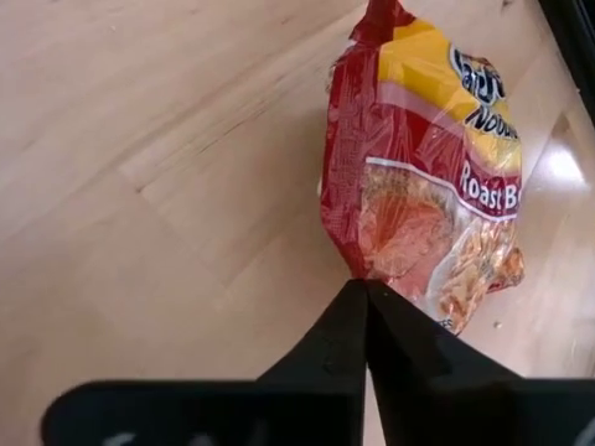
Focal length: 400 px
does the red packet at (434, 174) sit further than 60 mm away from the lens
yes
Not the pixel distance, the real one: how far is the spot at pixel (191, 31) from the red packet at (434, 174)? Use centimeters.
8.8 cm
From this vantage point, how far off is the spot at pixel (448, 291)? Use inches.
4.9 in
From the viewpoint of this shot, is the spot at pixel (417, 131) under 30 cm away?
yes
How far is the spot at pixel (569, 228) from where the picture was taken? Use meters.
0.262 m
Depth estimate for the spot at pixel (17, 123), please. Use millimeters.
102 mm
